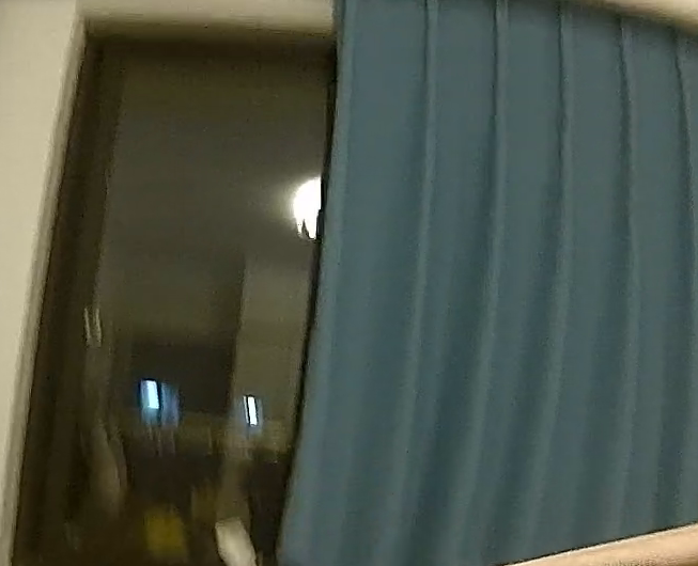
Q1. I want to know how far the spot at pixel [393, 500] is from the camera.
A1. about 63.3 in

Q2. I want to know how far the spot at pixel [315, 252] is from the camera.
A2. about 72.9 in

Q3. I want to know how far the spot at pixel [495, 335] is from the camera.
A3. about 67.0 in

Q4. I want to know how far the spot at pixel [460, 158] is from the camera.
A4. about 70.4 in

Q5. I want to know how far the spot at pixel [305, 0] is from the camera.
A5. about 76.8 in

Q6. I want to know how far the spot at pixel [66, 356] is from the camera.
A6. about 71.8 in

